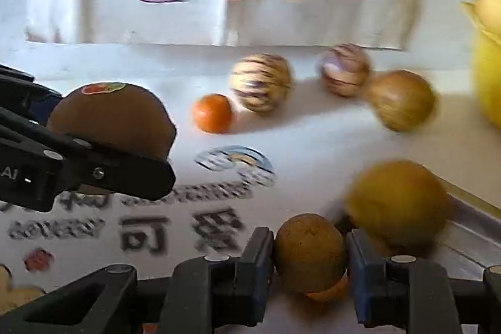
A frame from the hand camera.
As the camera sees it, getting the small mandarin at pixel x=213, y=113 to the yellow lemon-like fruit at pixel x=399, y=206 takes a move of 12.7 cm right, 5.7 cm down and 9.5 cm back.
Judged by distance to the camera, the brownish pear versus the small round tan-brown fruit at pixel x=310, y=255 is farther.
The way the yellow lemon-like fruit at pixel x=399, y=206 must go, vertically in the frame, to land at the brownish pear is up.
direction to move the small round tan-brown fruit at pixel x=310, y=255 to reach the brownish pear, left or right: right
Considering only the image's vertical axis, the way the brownish pear lies from the small round tan-brown fruit at pixel x=310, y=255 is up.
